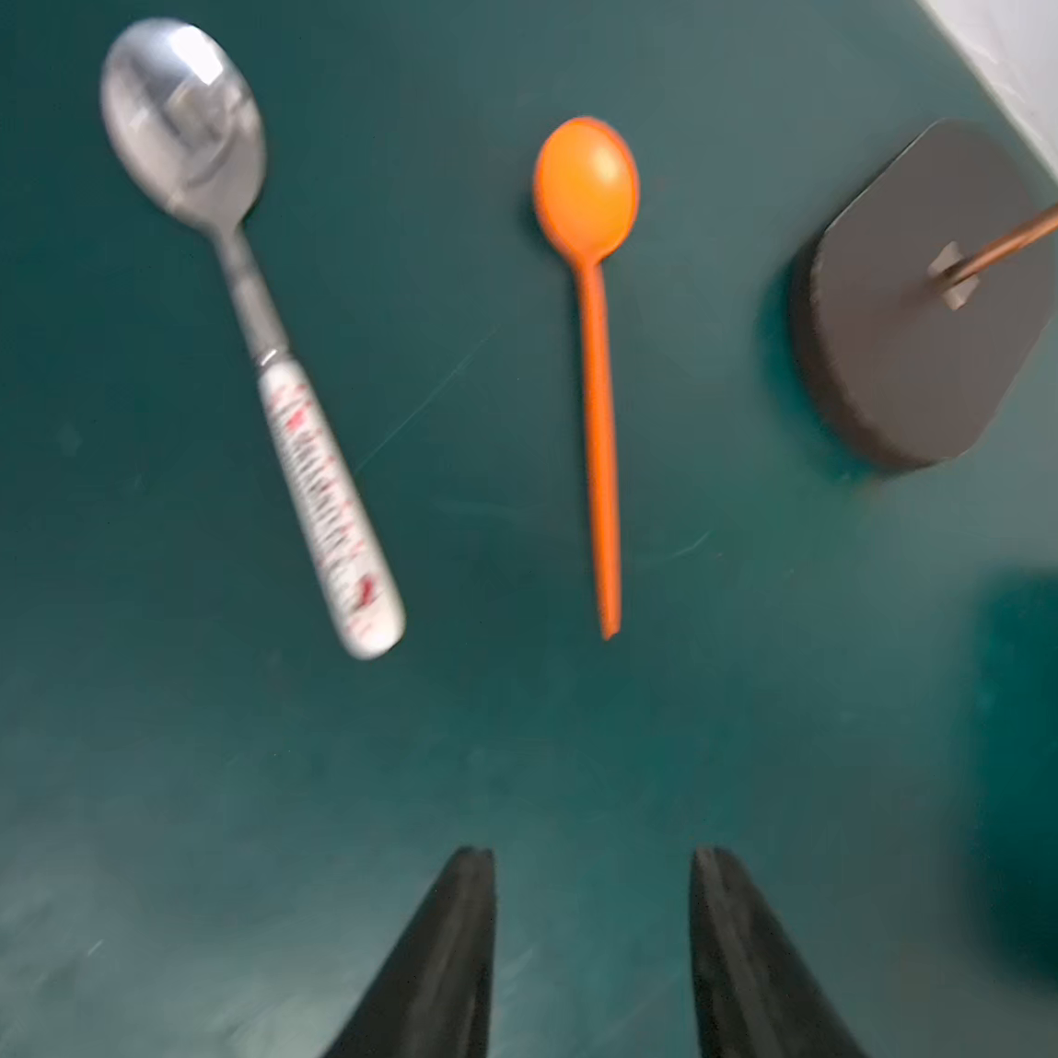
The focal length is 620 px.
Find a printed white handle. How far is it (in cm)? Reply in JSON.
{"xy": [332, 516], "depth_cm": 17.2}
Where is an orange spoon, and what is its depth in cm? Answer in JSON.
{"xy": [584, 178], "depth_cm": 22.4}
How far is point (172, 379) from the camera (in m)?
0.173
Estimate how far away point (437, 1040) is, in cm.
6.3
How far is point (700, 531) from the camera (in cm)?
23.6
